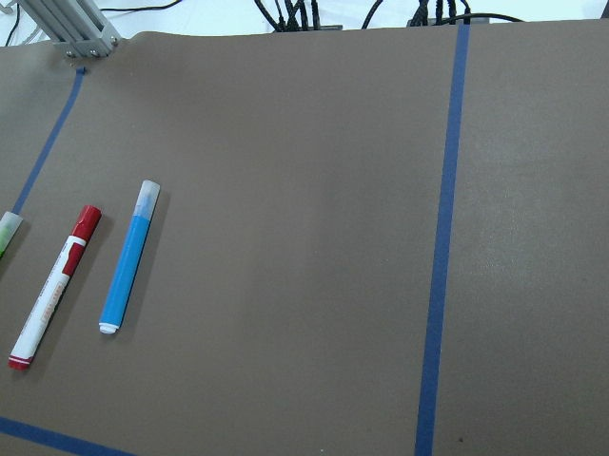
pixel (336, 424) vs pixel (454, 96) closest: pixel (336, 424)
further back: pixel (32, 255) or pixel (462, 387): pixel (32, 255)
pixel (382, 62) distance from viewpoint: 40 centimeters
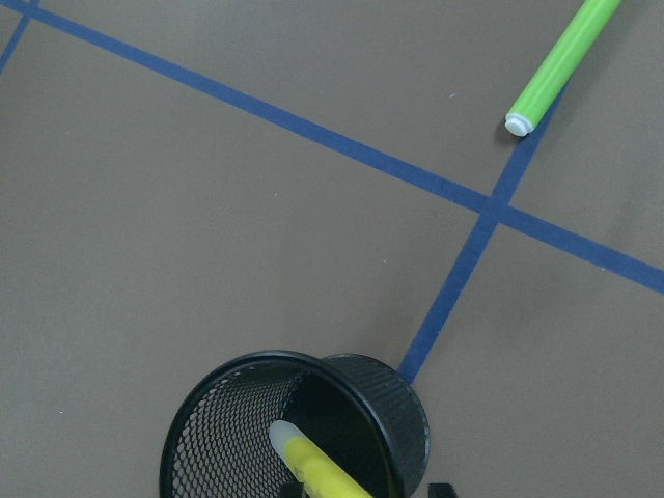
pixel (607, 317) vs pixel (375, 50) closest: pixel (607, 317)
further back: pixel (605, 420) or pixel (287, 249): pixel (287, 249)
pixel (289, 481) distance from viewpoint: 23 centimeters
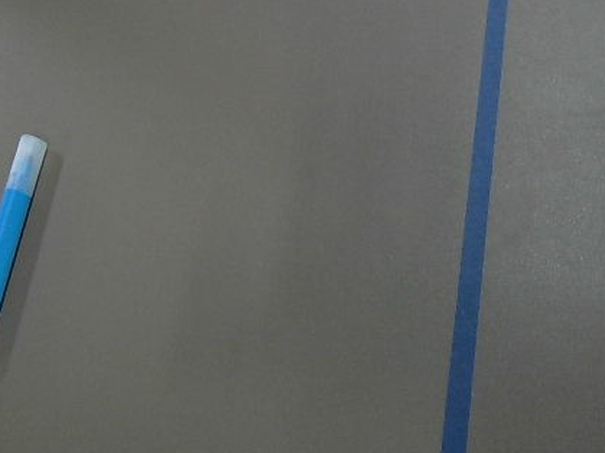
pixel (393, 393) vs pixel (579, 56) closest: pixel (393, 393)
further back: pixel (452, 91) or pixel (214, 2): pixel (214, 2)
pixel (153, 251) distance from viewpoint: 35 centimeters
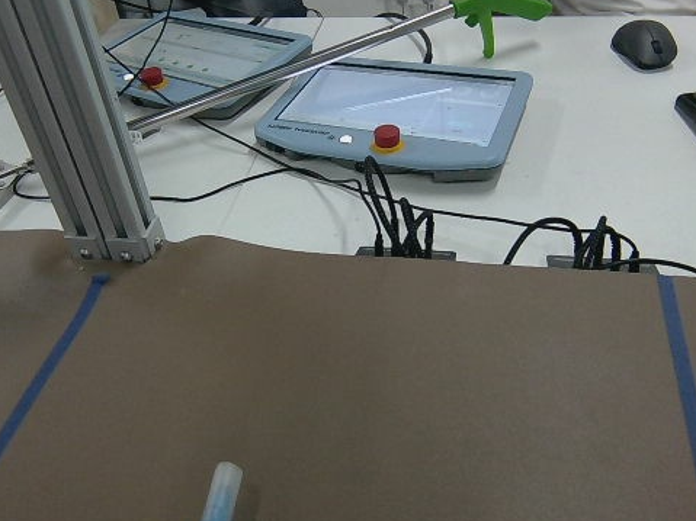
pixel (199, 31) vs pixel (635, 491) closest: pixel (635, 491)
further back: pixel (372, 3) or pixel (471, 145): pixel (372, 3)
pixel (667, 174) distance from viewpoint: 73 centimeters
